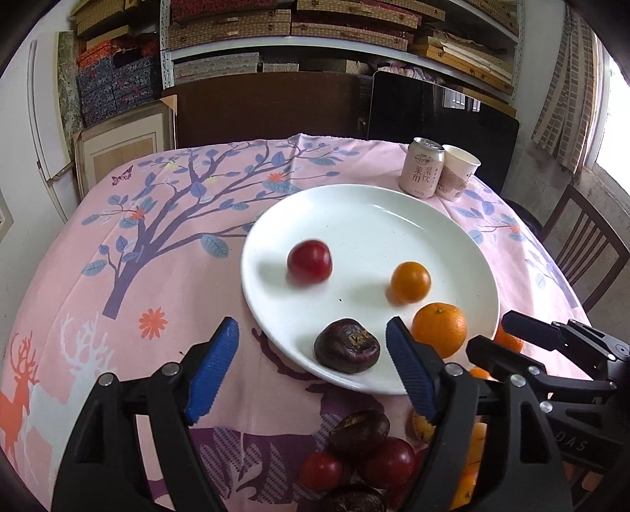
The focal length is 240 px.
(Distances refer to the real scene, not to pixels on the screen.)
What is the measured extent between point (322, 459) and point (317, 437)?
0.099 feet

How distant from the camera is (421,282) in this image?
0.190m

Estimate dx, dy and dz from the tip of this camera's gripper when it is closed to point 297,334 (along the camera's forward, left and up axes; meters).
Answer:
(0.053, 0.011, -0.024)

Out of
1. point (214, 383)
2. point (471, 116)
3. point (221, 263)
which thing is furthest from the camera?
point (471, 116)

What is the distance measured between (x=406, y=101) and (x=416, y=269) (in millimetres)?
1003

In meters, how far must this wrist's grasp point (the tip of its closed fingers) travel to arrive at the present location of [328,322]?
0.070

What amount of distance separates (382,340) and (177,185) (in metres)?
0.379

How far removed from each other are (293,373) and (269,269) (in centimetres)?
9.5

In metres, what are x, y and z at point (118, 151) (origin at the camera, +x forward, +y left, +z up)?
(0.785, 0.915, 0.508)

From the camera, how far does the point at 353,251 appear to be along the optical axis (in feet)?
0.851

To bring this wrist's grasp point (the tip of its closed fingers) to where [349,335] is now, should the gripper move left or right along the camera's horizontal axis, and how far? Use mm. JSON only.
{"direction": "right", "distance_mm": 26}

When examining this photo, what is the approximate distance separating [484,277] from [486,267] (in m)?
0.013

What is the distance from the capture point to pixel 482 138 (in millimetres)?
938

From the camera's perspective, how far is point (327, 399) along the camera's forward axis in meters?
0.157

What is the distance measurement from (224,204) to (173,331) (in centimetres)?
19.5

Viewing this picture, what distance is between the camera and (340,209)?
0.975ft

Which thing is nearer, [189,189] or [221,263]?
[221,263]

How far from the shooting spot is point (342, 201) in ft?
0.987

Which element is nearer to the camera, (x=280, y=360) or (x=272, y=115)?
(x=280, y=360)

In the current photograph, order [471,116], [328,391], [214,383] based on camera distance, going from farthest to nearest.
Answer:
[471,116], [328,391], [214,383]

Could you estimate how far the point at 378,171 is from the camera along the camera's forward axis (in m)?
0.413

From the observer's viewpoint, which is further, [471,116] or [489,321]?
[471,116]

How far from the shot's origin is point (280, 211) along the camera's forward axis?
0.260 meters

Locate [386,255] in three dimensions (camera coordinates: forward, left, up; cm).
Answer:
(25.7, -8.2, 0.4)

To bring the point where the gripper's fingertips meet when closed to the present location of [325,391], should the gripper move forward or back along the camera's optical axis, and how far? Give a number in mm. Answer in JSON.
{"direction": "forward", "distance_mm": 31}

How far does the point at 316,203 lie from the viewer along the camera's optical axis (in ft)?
0.945

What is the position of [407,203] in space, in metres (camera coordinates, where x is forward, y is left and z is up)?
(0.297, -0.126, 0.074)
